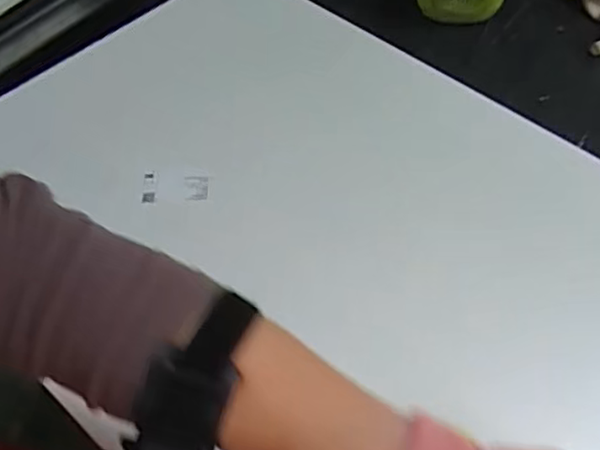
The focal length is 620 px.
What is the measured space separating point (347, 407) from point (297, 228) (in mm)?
830

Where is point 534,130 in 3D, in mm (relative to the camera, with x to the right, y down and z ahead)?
(225, -90, 592)

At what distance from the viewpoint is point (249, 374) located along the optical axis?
25.3cm

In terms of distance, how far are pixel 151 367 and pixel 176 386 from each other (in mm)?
13

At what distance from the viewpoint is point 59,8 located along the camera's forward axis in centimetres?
151.2

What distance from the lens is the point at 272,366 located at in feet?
0.844

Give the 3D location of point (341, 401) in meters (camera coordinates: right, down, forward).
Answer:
(0.017, 0.073, 0.253)

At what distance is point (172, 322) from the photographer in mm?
260

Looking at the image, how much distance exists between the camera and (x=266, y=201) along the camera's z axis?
110.8cm

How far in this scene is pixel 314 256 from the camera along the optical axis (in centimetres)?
105.2

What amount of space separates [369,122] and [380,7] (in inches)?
5.51

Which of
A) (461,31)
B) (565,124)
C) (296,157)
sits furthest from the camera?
(296,157)

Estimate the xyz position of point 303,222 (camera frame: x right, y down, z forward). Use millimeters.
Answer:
(6, -3, 1076)

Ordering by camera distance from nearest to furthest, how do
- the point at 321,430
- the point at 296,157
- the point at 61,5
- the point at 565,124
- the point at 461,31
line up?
the point at 321,430
the point at 565,124
the point at 461,31
the point at 296,157
the point at 61,5

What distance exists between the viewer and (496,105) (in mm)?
607

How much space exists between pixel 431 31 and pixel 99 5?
3.509 ft

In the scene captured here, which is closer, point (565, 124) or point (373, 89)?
point (565, 124)

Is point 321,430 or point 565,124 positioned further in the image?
point 565,124

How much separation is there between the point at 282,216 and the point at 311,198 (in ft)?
0.327

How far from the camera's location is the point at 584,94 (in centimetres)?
63.5

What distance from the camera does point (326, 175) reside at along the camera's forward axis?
965 mm

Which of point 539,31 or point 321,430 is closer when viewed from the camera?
point 321,430

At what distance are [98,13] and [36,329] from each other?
1448 millimetres
